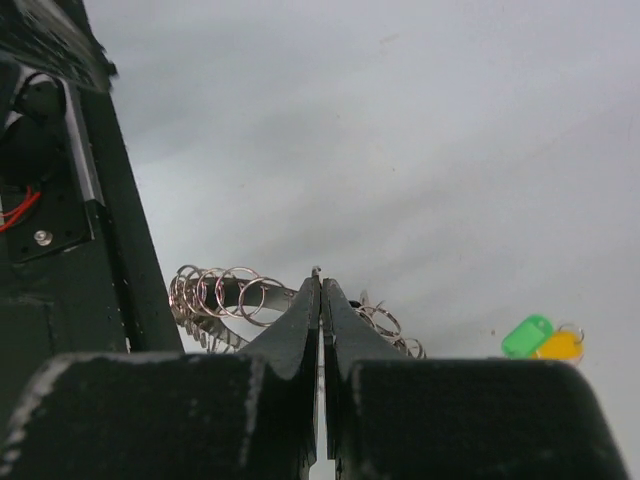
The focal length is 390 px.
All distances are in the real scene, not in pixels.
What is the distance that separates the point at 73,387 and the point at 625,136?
0.513m

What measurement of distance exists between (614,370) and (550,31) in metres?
0.379

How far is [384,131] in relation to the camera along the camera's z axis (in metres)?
0.405

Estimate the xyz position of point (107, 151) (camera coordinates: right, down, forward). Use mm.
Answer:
(-226, -95, 403)

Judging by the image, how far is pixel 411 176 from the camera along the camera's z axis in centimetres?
38.6

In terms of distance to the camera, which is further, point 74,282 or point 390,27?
point 390,27

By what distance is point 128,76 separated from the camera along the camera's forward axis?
17.06 inches

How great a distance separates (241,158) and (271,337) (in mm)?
330

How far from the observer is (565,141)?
0.400m

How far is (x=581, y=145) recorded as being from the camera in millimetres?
398

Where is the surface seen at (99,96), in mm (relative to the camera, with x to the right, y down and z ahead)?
(-248, -161, 426)

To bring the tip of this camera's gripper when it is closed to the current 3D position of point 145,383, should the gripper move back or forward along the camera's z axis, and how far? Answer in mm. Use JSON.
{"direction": "back", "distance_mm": 116}

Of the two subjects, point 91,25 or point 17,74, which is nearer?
point 17,74

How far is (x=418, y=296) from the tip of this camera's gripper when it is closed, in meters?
0.214

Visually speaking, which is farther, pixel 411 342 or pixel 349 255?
pixel 349 255

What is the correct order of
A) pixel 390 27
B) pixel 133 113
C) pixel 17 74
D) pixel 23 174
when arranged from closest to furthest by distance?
pixel 17 74 < pixel 23 174 < pixel 133 113 < pixel 390 27

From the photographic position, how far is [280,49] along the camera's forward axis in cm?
44.5

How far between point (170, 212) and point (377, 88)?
0.831ft

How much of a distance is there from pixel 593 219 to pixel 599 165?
0.206 ft

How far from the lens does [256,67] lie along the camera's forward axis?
43.6cm

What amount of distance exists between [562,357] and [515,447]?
1.159 feet

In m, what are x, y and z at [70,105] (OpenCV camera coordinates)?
(-0.273, -0.148, 0.416)

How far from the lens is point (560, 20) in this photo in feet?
1.509

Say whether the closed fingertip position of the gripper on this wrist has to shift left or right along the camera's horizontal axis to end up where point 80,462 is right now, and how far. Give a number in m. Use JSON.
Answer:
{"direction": "left", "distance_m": 0.017}

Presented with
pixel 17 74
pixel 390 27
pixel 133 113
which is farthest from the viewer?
pixel 390 27

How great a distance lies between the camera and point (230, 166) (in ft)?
1.282

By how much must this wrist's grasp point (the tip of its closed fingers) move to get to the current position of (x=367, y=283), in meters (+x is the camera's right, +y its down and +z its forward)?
(0.039, 0.019, 0.199)
